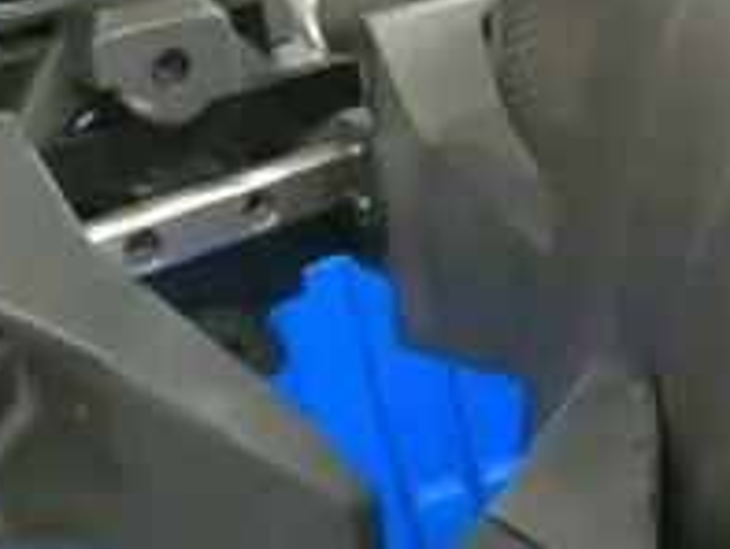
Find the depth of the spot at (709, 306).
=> 0.091 metres.
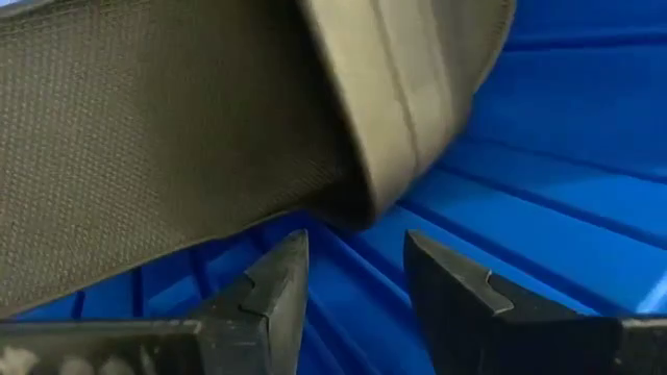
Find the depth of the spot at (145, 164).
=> 0.106 metres.
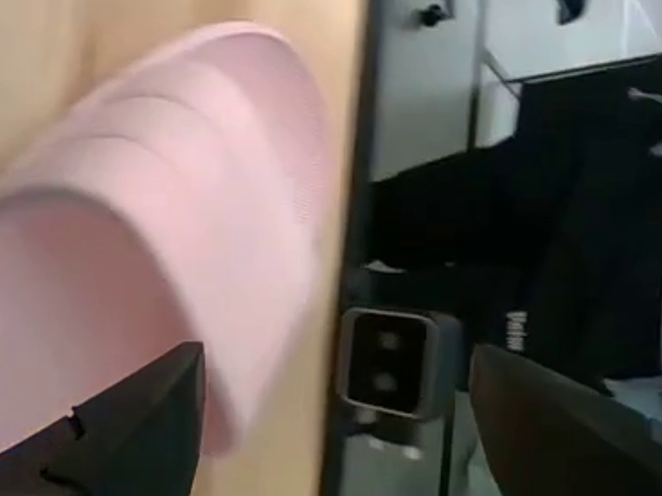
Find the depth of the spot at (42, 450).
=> 0.062 metres.
